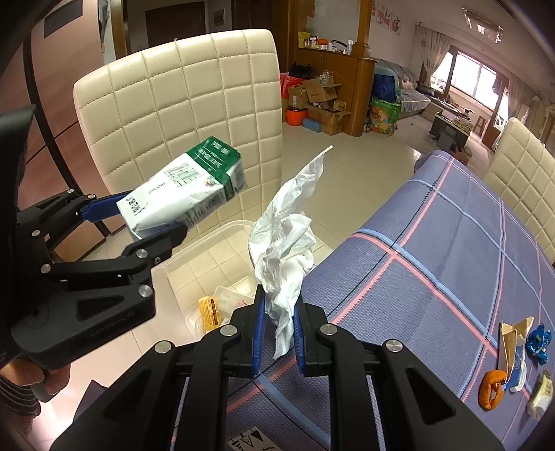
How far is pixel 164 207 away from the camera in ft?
0.433

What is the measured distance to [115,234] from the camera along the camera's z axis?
3.897 ft

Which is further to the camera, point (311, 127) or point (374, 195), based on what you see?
point (311, 127)

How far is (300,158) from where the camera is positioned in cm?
168.0

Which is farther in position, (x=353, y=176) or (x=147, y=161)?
(x=353, y=176)

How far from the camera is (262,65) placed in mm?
318

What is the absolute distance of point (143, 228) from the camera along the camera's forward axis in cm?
12.5

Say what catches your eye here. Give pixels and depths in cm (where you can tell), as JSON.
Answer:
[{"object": "cream quilted chair", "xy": [180, 97], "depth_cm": 28.5}, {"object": "orange scrap", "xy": [491, 389]}, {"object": "crumpled white tissue", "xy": [284, 243], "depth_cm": 9.7}, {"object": "blue checked cloth", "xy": [451, 243], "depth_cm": 19.9}, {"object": "blue wrapper", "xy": [538, 342]}, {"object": "clear plastic bin", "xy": [208, 243]}]

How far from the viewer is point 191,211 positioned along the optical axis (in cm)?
14.6

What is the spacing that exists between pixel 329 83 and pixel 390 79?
885mm

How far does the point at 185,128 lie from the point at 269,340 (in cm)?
36.5

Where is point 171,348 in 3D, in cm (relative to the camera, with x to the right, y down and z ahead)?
(-3.9, 4.2, 6.4)

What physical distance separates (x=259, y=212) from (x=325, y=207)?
32.25 inches

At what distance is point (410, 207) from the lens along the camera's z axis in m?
0.233

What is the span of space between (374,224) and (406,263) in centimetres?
6.0

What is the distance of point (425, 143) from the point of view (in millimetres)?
2146

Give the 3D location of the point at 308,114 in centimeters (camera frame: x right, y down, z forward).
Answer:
(33.0, -129.1, 198.6)

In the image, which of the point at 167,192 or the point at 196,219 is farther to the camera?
the point at 196,219
